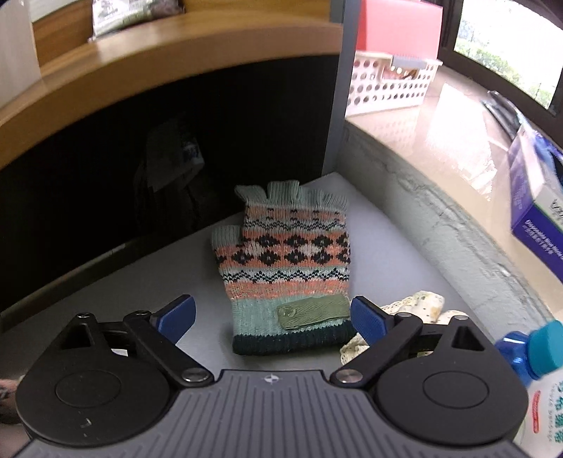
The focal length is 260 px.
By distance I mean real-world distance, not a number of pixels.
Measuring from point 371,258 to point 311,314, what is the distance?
0.273 feet

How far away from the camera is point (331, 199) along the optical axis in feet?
0.817

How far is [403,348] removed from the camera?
67 mm

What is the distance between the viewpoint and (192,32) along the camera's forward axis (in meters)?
0.124

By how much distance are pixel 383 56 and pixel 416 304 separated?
0.232 meters

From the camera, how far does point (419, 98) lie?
0.304 meters

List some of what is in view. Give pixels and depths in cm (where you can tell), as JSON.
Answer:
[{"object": "blue-capped bottle", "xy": [528, 349]}, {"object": "grey desk", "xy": [384, 247], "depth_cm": 22.0}, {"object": "white basket", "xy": [391, 85], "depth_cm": 25.0}, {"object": "matching fingerless glove", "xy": [285, 268], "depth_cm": 19.7}]

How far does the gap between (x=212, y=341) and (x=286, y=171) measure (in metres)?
0.174

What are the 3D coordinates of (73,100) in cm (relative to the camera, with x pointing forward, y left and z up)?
(9.5, 10.6, 7.2)

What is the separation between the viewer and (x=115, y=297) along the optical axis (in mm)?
187

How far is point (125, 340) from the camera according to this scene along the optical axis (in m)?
0.075

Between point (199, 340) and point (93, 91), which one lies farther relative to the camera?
point (199, 340)

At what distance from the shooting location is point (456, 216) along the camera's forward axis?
19.2cm

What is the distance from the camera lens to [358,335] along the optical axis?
5.75 inches

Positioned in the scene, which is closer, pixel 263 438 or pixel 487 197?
pixel 263 438

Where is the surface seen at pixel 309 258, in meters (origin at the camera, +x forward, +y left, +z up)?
(0.203, -0.029, -0.018)

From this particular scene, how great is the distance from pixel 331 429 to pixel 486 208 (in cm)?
24.8

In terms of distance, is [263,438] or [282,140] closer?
[263,438]
